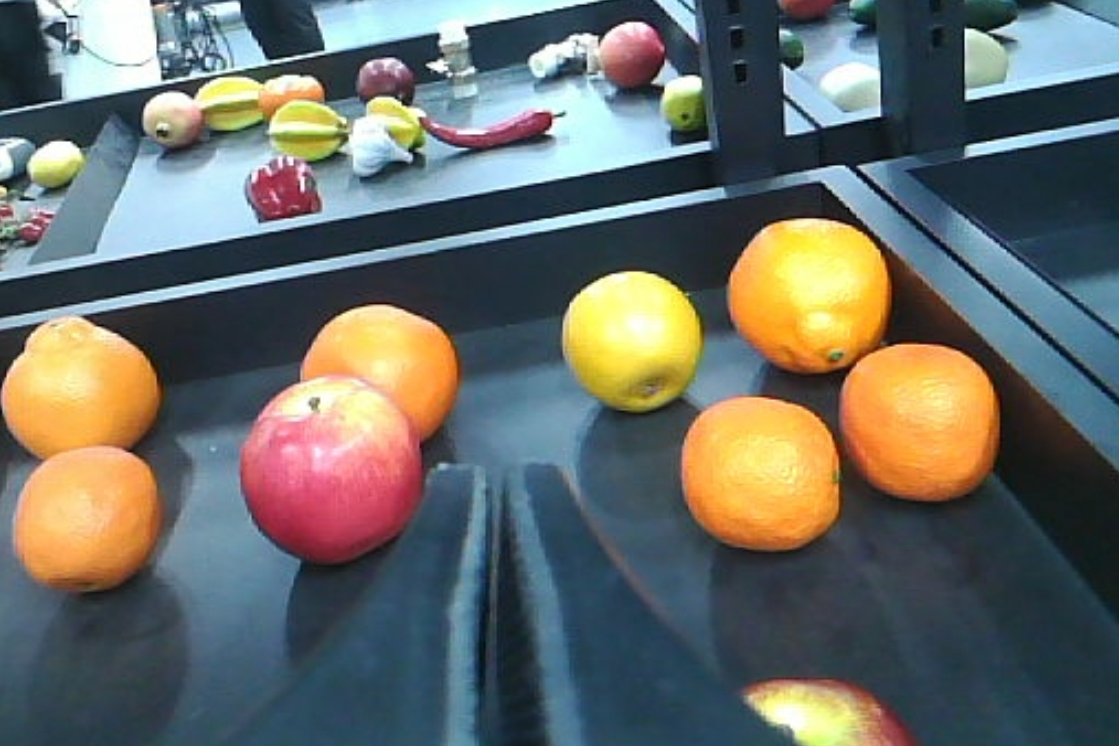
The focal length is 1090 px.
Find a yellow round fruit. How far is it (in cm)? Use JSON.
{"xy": [632, 329], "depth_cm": 62.9}
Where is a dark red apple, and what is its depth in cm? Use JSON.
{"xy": [842, 725], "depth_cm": 33.6}
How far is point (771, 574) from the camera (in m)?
0.51
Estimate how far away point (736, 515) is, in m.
0.50
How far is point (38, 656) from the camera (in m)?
0.56
